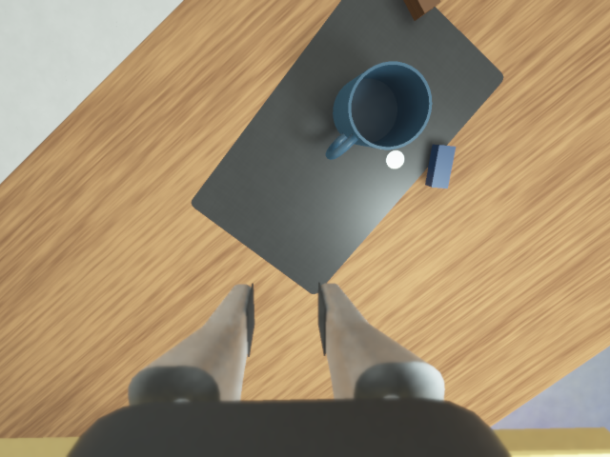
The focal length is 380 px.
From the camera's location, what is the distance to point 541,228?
0.563 m

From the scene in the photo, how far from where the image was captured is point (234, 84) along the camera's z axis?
481 millimetres

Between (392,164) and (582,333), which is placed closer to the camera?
(392,164)

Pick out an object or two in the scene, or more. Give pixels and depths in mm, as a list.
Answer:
- mug [381,109]: 499 mm
- block [439,166]: 505 mm
- coin [395,159]: 519 mm

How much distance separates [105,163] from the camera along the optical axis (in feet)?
1.619

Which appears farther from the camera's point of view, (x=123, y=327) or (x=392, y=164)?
(x=123, y=327)

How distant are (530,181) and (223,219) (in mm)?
433

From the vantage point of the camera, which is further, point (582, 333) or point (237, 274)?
point (582, 333)

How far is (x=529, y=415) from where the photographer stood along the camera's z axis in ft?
5.203

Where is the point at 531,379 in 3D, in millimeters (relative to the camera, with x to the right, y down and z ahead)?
(366, 245, 630)

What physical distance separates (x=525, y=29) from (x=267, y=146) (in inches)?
14.18

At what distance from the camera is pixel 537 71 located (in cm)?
50.7

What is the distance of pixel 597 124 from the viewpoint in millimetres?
531

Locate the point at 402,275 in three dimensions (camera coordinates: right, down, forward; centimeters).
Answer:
(14.3, 7.0, 56.6)

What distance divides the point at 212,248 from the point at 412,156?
1.002 feet

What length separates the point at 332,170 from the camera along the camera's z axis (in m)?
0.519

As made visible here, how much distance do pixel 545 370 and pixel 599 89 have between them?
0.428 metres

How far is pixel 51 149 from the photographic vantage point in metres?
0.484
